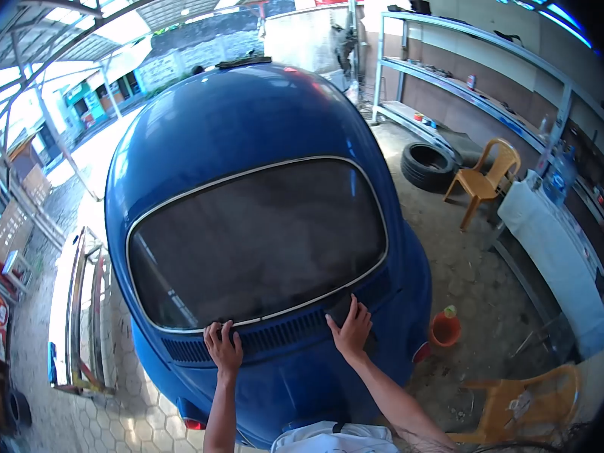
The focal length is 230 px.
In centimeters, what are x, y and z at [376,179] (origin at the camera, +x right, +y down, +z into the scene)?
(26.1, -16.6, 77.7)

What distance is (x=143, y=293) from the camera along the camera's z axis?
730 mm

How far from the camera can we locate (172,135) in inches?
40.32

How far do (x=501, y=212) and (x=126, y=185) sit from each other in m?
2.503

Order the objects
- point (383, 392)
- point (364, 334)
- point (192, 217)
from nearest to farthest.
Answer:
1. point (383, 392)
2. point (364, 334)
3. point (192, 217)

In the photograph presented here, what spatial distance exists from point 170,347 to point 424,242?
189.8cm

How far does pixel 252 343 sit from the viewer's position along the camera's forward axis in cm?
55.2

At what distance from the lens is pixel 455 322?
1.279m

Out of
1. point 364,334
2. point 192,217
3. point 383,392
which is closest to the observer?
point 383,392

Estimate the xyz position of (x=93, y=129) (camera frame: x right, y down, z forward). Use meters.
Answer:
(-6.918, -3.433, 4.884)

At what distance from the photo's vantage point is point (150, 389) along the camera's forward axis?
112.9cm

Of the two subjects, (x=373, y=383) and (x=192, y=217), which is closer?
(x=373, y=383)

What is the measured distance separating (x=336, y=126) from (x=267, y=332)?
2.800ft

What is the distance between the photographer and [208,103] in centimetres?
133.9

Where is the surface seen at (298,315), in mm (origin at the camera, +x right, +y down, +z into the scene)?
(-6, 229, 572)

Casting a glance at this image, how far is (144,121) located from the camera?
3.255ft

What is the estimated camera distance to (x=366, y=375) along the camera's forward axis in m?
0.433

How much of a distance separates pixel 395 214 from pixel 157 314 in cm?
100.6

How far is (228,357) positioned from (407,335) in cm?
73.1

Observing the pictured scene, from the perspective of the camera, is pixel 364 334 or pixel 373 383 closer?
pixel 373 383

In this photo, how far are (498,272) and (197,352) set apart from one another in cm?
220.1

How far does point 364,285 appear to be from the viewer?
62.8 centimetres
